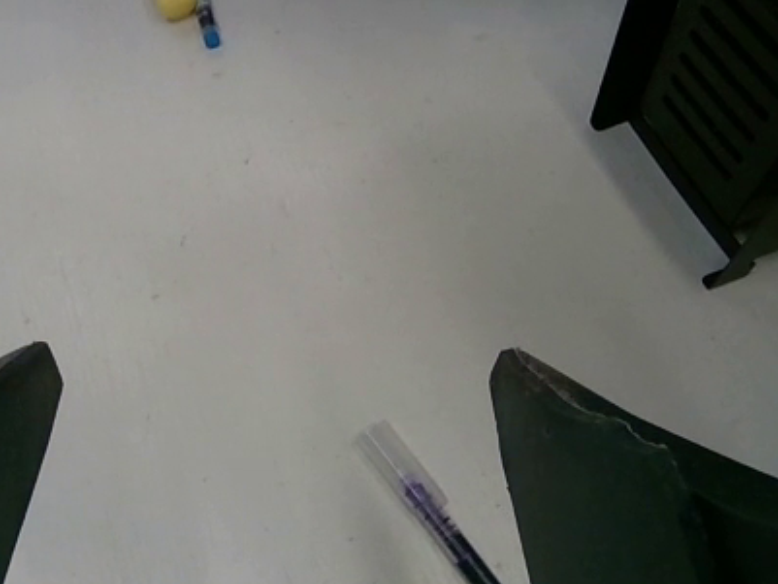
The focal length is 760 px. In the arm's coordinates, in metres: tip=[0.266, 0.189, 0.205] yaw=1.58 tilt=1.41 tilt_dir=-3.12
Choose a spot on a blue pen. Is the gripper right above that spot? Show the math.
Blue pen: at (208, 20)
Going straight down, the gripper lands at: (329, 551)
Error right in the image ≈ -0.069 m
Error up in the image ≈ 0.303 m
Image right, in the arm's axes = (cos(yaw), sin(yaw)) = (cos(1.58), sin(1.58)) = (-0.009, 1.000)
Image up, in the arm's axes = (-sin(yaw), cos(yaw)) = (-1.000, -0.009)
Move = error right * image right + error up * image up = -0.069 * (-0.009, 1.000) + 0.303 * (-1.000, -0.009) = (-0.302, -0.072) m
Goal = tip + move = (0.266, 0.189) + (-0.302, -0.072) = (-0.036, 0.117) m
Distance to move = sqrt((-0.302)^2 + (-0.072)^2) = 0.310 m
Lined up (within 0.02 m)? 0.310 >= 0.02, so no
